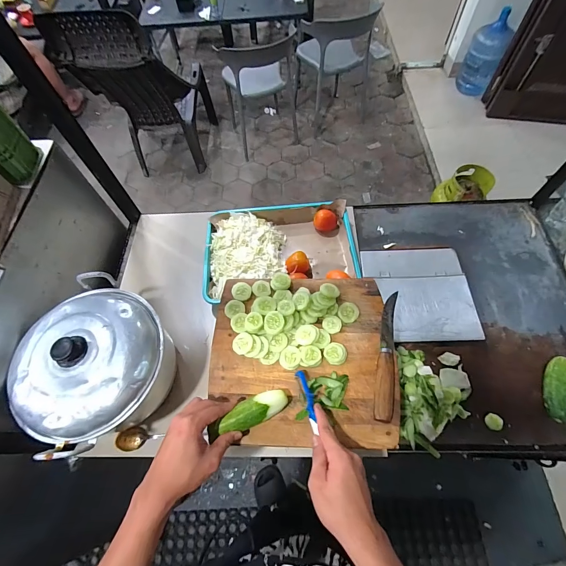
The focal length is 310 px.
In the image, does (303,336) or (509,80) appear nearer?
(303,336)

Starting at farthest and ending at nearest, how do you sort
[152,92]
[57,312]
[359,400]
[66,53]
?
[152,92]
[66,53]
[57,312]
[359,400]

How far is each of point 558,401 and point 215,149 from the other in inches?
95.02

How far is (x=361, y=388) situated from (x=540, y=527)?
4.262 ft

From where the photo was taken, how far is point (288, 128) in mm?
2416

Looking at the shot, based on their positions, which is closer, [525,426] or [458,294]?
[525,426]

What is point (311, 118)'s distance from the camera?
244.0 centimetres

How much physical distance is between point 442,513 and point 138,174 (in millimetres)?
2653

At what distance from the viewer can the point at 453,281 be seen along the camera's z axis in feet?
2.35

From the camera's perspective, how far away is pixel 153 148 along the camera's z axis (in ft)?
7.87

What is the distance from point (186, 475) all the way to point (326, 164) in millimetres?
2196

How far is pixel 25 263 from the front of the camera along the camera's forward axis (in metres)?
0.56

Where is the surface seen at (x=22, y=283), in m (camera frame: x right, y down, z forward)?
(-0.477, 0.000, 0.558)

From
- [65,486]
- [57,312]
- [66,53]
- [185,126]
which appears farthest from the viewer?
[185,126]

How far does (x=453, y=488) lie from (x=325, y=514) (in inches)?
46.53

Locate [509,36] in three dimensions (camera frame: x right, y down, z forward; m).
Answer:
(1.491, -1.621, 2.009)

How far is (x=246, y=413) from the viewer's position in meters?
0.44

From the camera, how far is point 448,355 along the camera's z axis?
64.9cm

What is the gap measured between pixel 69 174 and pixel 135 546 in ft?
2.29

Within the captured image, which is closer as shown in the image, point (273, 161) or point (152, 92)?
point (152, 92)

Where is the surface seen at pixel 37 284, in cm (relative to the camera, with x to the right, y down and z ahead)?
(-47.5, 0.3, 59.2)

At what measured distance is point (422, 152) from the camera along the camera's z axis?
6.985ft

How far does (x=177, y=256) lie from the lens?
0.80 m
